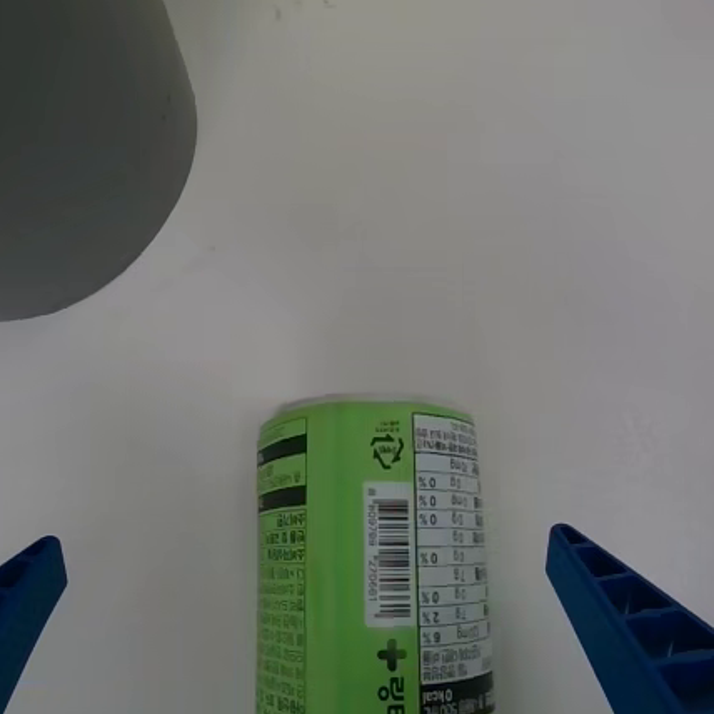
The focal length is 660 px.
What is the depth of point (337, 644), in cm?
15.4
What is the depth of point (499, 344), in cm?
22.4
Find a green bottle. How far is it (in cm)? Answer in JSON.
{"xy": [372, 628], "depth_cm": 15.3}
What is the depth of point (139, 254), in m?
0.262
